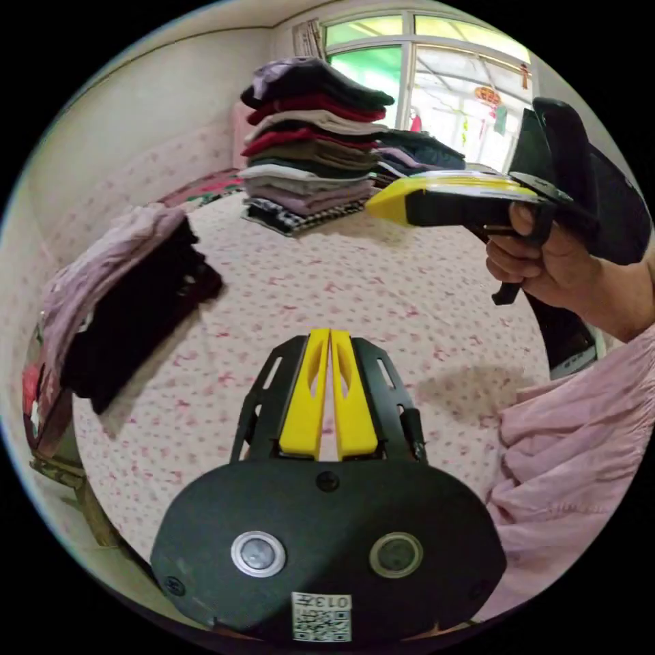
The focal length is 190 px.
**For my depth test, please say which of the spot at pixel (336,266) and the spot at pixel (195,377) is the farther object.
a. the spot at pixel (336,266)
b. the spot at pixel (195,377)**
a

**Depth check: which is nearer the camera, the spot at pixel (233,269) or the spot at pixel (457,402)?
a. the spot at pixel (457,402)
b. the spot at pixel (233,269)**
a

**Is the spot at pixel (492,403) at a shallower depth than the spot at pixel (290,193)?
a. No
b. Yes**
b

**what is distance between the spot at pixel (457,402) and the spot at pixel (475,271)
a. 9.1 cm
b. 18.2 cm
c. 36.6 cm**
c

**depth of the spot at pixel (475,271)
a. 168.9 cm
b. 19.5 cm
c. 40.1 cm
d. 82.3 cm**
c

